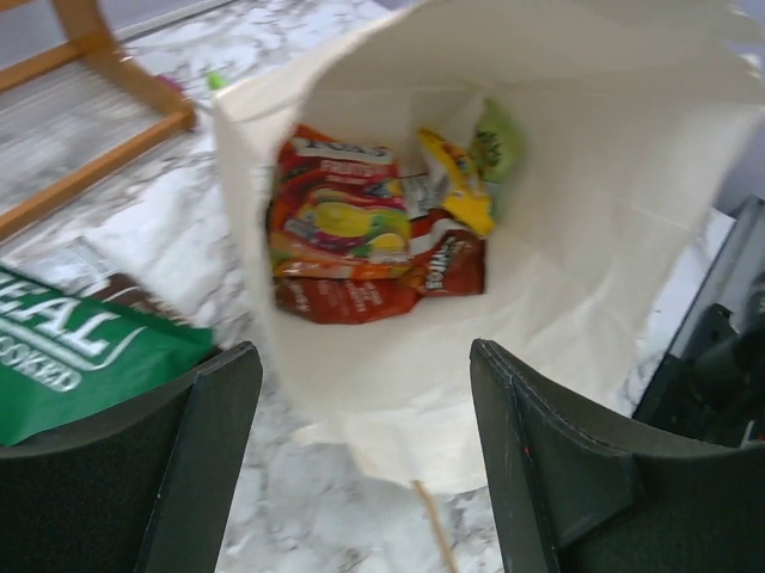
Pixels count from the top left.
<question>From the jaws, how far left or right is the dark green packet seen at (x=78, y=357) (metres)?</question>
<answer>0.179 m to the left to line up with the dark green packet seen at (x=78, y=357).</answer>
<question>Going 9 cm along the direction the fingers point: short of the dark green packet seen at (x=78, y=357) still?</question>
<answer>no</answer>
